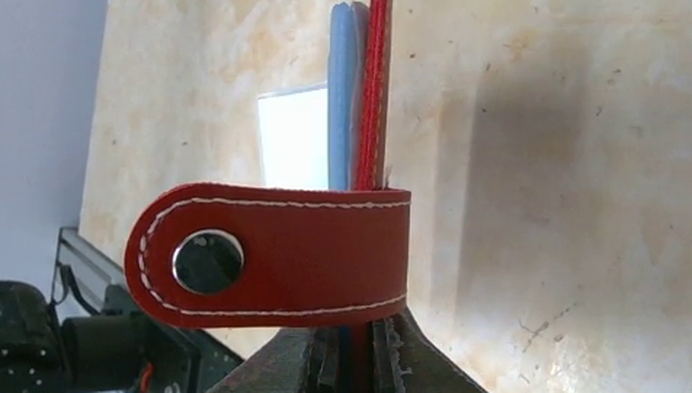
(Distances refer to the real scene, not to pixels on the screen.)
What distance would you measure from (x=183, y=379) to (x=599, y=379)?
33.2 cm

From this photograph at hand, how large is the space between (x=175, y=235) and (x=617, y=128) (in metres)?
0.189

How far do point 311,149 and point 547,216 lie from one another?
0.546 feet

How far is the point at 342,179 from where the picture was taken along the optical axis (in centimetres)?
12.3

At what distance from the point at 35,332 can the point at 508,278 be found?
35.8cm

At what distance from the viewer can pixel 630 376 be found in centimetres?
21.8

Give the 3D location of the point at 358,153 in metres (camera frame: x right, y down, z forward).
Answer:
(0.003, -0.008, 0.123)

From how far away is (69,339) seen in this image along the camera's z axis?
0.494 metres

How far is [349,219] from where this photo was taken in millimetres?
102

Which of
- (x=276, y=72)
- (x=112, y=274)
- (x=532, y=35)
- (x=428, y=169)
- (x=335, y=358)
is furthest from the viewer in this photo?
(x=112, y=274)

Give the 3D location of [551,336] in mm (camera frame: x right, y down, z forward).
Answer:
(82, 56, 245)

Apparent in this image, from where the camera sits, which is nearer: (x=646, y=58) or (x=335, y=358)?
(x=335, y=358)

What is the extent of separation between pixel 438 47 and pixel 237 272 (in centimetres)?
23.6

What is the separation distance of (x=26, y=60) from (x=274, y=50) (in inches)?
17.12

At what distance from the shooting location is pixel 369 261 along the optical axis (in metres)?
0.104

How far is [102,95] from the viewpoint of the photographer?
2.329 feet

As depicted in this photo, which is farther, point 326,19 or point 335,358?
point 326,19

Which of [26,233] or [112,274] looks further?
[26,233]

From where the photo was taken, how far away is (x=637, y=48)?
226mm

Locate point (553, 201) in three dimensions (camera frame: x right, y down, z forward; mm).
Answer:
(83, 2, 249)

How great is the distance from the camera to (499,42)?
278 millimetres

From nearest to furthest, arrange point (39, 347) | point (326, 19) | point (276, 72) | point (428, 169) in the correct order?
point (428, 169)
point (326, 19)
point (276, 72)
point (39, 347)

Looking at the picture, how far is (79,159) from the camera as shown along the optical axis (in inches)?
30.71
